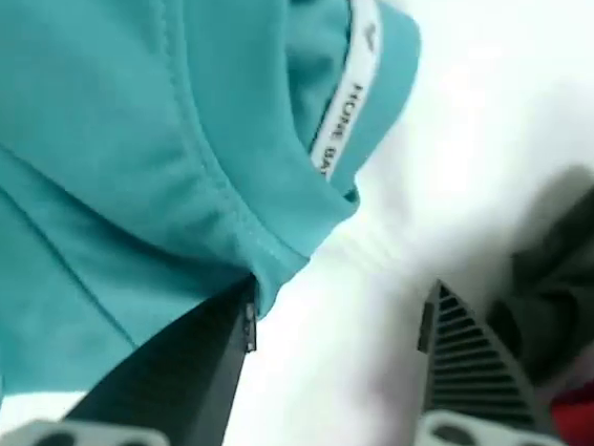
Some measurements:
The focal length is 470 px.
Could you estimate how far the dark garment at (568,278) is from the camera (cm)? 13.2 cm
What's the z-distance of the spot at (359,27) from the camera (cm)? 10.9 cm
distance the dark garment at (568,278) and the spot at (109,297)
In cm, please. 12.6 cm
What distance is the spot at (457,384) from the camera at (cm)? 9.0 cm
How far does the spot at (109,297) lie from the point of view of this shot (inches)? 5.0 in
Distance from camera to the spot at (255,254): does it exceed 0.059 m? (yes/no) yes
